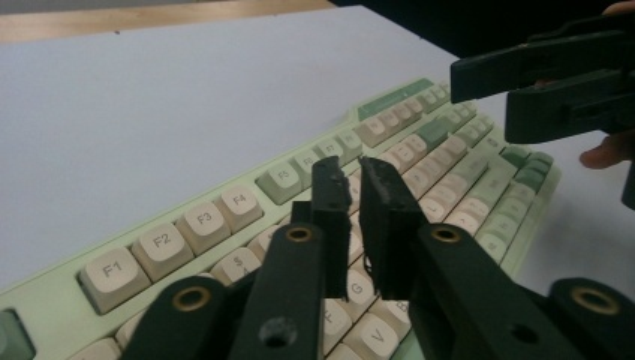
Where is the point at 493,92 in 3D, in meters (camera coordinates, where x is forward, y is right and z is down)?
(0.193, 0.105, -0.053)

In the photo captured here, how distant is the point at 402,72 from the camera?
39.4 centimetres

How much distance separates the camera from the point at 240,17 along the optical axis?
1.402 feet

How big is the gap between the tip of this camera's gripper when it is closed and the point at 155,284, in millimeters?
83

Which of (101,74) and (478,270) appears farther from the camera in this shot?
(101,74)

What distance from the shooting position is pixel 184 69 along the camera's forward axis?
288 millimetres

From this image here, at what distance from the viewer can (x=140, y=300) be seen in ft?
0.387

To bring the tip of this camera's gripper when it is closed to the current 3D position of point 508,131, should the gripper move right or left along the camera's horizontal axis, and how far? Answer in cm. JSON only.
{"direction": "right", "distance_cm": 7.4}

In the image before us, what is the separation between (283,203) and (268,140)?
0.090 metres

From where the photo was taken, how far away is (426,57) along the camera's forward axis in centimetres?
45.0

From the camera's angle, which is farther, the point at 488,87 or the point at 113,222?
the point at 488,87

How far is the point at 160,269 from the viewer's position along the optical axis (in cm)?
12.4

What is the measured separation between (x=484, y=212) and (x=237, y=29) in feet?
1.067

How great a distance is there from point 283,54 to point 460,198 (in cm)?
24.6

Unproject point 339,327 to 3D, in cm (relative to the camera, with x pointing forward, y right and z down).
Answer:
(12.8, 0.9, 5.8)

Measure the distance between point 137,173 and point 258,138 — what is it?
8.6 centimetres

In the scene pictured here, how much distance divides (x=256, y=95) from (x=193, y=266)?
18.9 centimetres

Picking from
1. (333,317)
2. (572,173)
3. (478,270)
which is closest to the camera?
(478,270)

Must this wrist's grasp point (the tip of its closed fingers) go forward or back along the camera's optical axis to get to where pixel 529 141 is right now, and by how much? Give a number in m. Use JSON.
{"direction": "forward", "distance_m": 0.027}

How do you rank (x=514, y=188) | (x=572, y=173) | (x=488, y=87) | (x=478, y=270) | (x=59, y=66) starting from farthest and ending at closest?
(x=572, y=173)
(x=59, y=66)
(x=514, y=188)
(x=488, y=87)
(x=478, y=270)

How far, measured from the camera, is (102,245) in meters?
0.127

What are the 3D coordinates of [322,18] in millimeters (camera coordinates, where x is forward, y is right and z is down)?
(466, 8, -232)

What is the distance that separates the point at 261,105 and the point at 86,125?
0.412 ft

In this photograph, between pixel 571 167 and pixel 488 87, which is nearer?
pixel 488 87

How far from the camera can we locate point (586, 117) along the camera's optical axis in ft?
0.436

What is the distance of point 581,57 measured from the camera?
6.98 inches

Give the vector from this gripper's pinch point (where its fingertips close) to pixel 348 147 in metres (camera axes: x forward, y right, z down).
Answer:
(0.088, 0.009, -0.022)
